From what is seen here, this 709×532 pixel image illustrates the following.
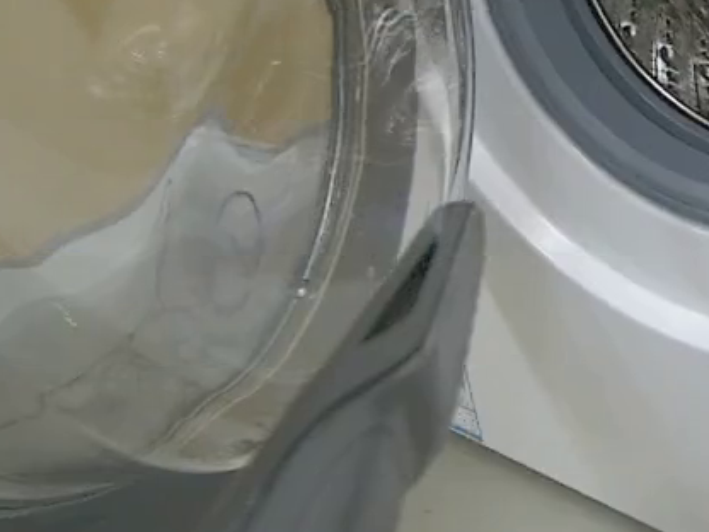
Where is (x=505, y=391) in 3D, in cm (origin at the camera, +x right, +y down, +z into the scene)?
(11.8, 10.1, 68.0)

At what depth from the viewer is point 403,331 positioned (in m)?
0.09

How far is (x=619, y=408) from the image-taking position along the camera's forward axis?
0.58 meters

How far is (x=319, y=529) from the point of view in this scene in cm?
7.6

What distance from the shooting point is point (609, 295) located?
53.5cm

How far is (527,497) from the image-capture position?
0.73 m

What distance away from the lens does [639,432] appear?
0.58m

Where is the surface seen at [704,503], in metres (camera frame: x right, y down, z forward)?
(0.240, 0.172, 0.567)

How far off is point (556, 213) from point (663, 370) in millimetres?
126

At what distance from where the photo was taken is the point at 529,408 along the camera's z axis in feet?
2.19

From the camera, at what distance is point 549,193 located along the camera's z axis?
0.55 metres

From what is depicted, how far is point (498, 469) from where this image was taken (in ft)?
2.51

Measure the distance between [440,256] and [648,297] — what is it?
0.46m

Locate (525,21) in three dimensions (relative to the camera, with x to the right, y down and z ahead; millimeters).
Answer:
(99, -147, 493)
